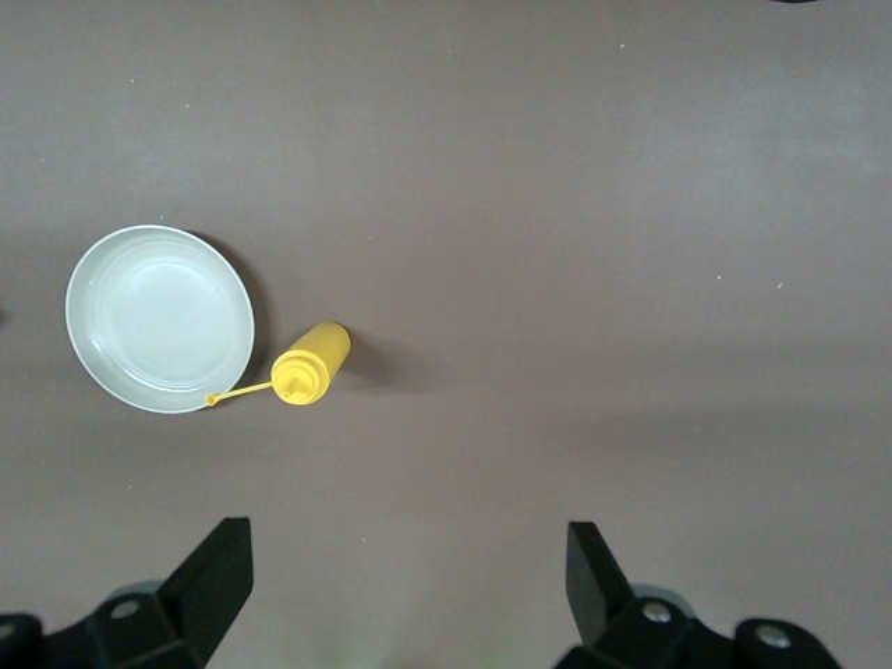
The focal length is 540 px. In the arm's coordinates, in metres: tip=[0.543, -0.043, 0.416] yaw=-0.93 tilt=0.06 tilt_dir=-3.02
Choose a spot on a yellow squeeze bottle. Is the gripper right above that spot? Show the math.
Yellow squeeze bottle: pixel (304, 370)
Spot straight below the gripper: (447, 326)
Gap right in the picture: about -0.112 m
Gap up in the picture: about -0.011 m
Picture right, in the arm's axes = (cos(yaw), sin(yaw)) = (cos(-0.93), sin(-0.93)) = (0.598, -0.802)
Picture up, in the arm's axes = (-sin(yaw), cos(yaw)) = (0.802, 0.598)
Move = gap right * picture right + gap up * picture up = -0.112 * (0.598, -0.802) + (-0.011) * (0.802, 0.598) = (-0.076, 0.083) m
Target = tip + move = (0.543, -0.043) + (-0.076, 0.083) = (0.467, 0.040) m
Distance to move = sqrt((-0.076)^2 + 0.083^2) = 0.113 m
Lined up (within 0.02 m)? 0.113 >= 0.02, so no
